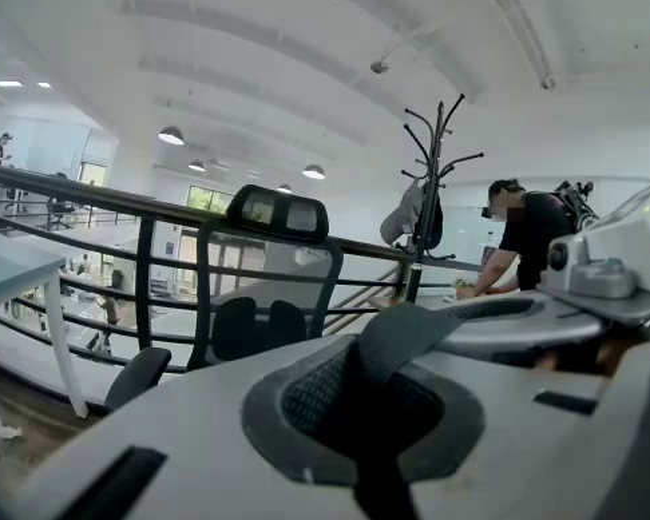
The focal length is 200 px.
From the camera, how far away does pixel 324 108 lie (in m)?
3.22

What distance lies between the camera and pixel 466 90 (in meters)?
1.78

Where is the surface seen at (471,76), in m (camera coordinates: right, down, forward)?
(1.852, -2.356, 1.552)

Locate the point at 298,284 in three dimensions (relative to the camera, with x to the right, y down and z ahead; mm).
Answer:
(-96, 89, 750)

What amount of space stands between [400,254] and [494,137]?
9.676 feet

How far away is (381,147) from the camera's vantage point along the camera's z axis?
382.8 centimetres

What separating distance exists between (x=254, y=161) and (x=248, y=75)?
2.71m

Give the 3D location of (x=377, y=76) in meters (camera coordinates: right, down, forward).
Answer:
(0.718, -2.714, 2.203)

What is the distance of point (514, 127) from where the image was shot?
1.79 meters

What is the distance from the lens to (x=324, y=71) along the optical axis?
7.712 ft

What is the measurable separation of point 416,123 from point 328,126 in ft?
5.96

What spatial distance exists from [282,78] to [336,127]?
57.87 inches

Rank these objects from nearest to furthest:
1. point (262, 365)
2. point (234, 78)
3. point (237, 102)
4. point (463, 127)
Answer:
point (262, 365)
point (463, 127)
point (234, 78)
point (237, 102)

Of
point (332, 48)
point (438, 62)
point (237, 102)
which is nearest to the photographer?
point (438, 62)

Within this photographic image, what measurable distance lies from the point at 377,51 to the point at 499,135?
222.6cm

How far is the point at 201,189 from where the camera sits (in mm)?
5440

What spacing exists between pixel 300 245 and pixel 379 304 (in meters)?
0.52

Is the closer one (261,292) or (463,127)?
(261,292)

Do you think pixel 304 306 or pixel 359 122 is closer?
pixel 304 306

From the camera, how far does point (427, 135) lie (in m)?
3.03

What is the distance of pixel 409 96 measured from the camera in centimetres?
236.9

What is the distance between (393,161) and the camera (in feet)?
12.60

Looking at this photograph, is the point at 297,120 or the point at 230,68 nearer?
the point at 230,68
